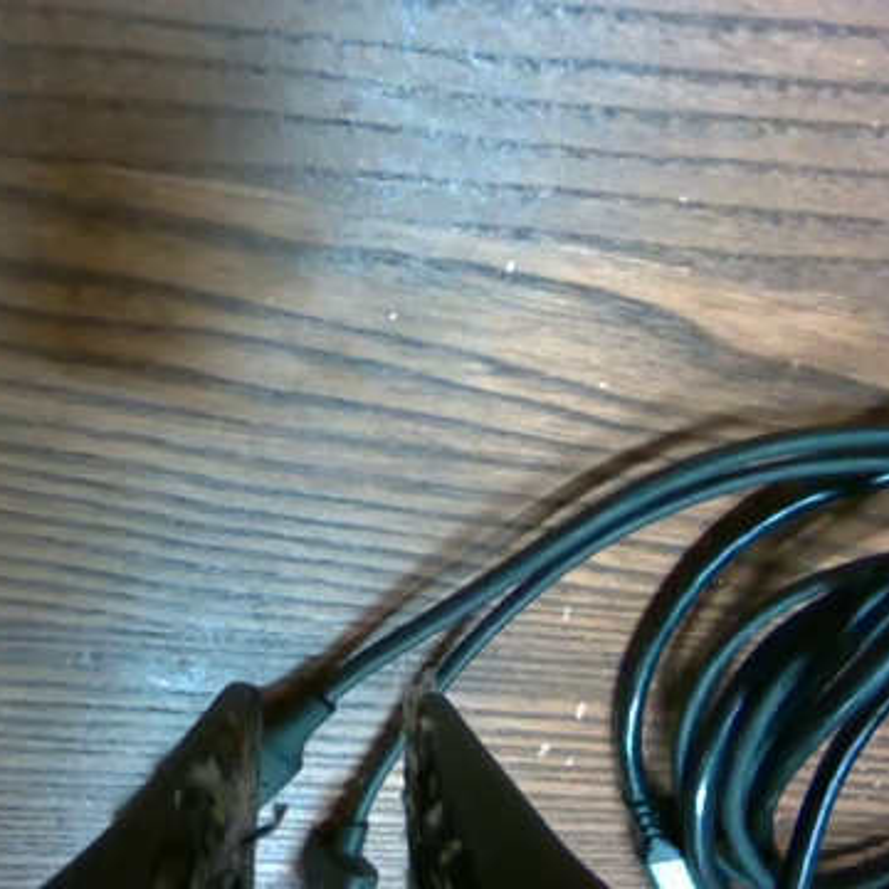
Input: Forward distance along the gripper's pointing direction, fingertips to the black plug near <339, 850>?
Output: 3.4 cm
